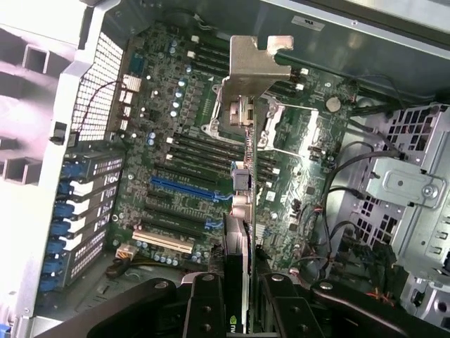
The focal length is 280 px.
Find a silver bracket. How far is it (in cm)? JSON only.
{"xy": [397, 182], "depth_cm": 30.9}
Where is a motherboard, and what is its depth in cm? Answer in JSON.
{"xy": [183, 147], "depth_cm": 38.0}
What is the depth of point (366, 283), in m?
0.332
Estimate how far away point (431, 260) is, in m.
0.322
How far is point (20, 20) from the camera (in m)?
0.378
